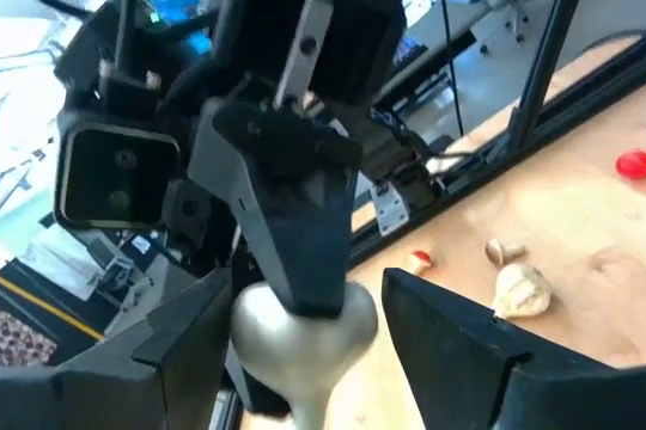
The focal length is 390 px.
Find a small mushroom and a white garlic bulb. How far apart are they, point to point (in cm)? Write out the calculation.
Small mushroom: pixel (504, 252), depth ≈ 41.4 cm
White garlic bulb: pixel (522, 287), depth ≈ 34.0 cm
Difference across the image ≈ 3.6 cm
Depth difference = 41.4 - 34.0 = 7.4 cm
Straight-line distance = √(difference across the image² + depth difference²) = √(3.6² + 7.4²) = 8.2 cm
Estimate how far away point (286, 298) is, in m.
0.09
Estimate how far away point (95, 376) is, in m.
0.04
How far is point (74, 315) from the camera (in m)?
5.01
